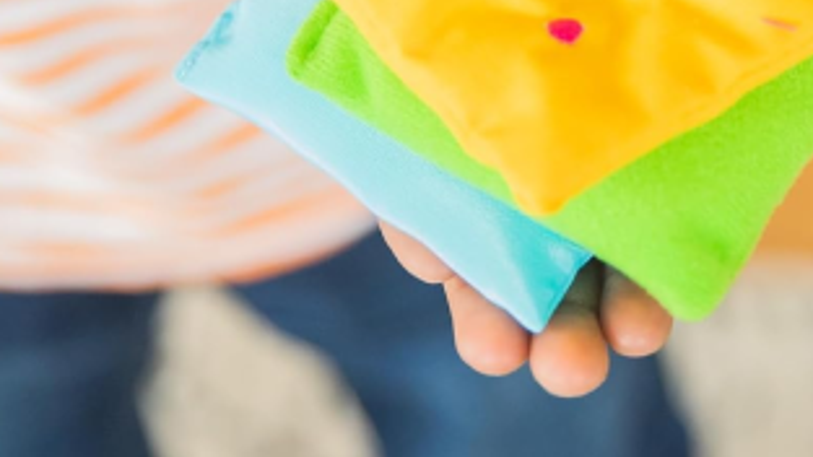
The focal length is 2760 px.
Operator: Estimate depth: pixel [16, 11]. A rough figure will do.
Robot: 665 millimeters
Operator: Estimate depth: the light blue beanbag at pixel [370, 151]. A rough figure will do.
Robot: 550 millimeters
Operator: Estimate depth: pixel [718, 11]. A rough figure will do.
Robot: 528 millimeters
